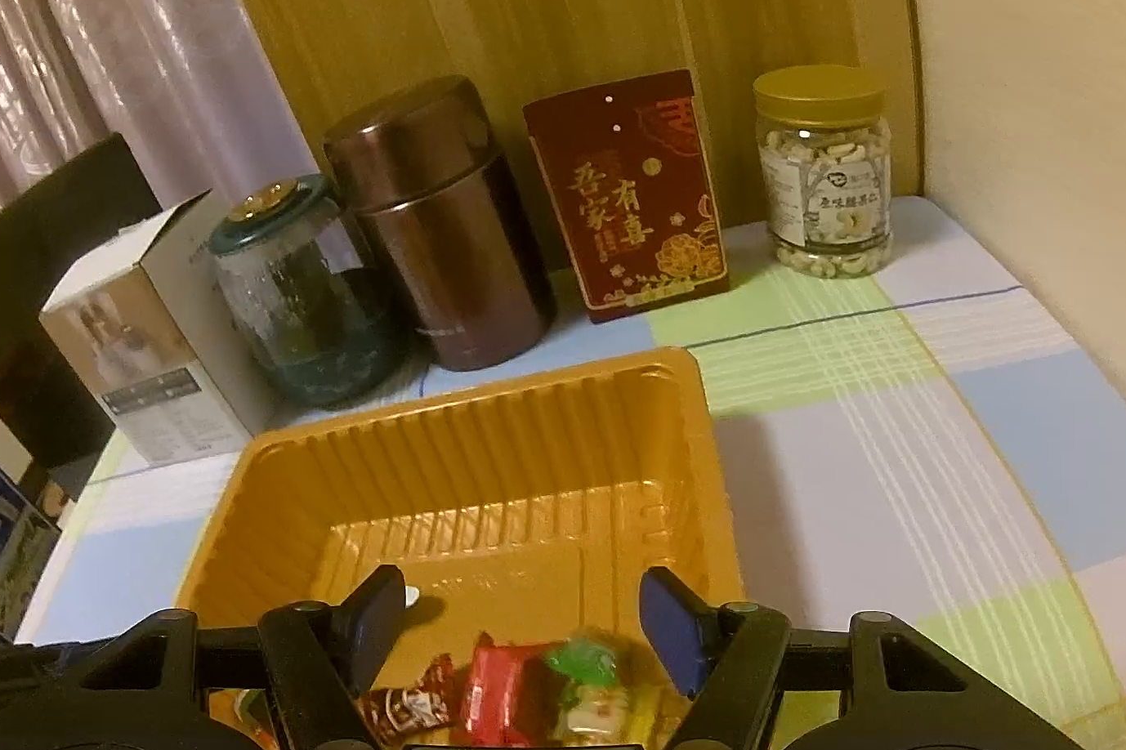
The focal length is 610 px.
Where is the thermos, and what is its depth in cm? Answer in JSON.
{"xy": [442, 226], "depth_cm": 37.9}
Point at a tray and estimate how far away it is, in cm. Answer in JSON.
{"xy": [491, 390], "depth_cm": 31.7}
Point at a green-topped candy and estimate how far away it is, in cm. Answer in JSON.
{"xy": [589, 674], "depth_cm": 23.8}
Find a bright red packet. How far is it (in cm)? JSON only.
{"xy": [495, 692], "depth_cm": 23.1}
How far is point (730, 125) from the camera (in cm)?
41.8
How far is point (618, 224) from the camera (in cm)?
38.3
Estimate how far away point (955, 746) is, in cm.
5.0
